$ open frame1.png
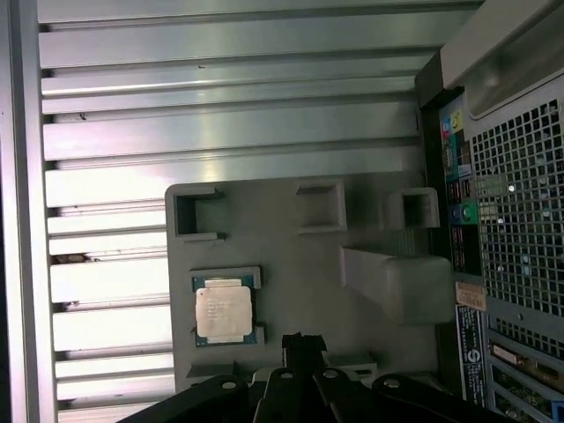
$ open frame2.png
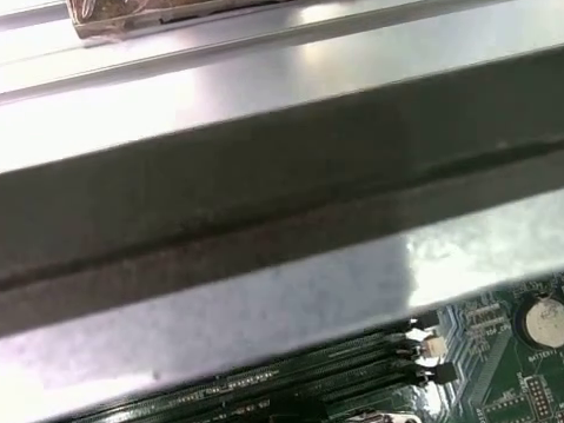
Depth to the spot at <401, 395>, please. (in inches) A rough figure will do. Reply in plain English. Around 7 inches.
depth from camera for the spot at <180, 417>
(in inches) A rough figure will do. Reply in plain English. 7 inches from the camera.
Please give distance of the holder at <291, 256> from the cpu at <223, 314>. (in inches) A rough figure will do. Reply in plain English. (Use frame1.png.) About 3 inches apart.
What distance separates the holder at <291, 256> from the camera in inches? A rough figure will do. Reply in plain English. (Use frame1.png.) Depth: 11 inches.
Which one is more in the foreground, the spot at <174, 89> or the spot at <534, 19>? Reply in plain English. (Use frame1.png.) Going with the spot at <534, 19>.
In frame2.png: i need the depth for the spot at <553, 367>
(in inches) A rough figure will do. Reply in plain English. Depth: 8 inches.
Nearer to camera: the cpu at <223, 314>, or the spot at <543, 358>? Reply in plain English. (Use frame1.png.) Closer: the spot at <543, 358>
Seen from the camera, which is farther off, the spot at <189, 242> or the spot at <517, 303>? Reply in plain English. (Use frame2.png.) The spot at <517, 303>, I'd say.
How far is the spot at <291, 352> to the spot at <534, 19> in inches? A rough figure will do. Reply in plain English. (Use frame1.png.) About 8 inches apart.
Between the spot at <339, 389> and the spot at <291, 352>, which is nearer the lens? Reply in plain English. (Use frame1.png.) The spot at <339, 389>, it seems.
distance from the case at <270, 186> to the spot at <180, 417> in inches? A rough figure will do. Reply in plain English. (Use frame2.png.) I get 6 inches.
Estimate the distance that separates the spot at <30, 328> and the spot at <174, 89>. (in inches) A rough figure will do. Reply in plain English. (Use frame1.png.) About 9 inches.
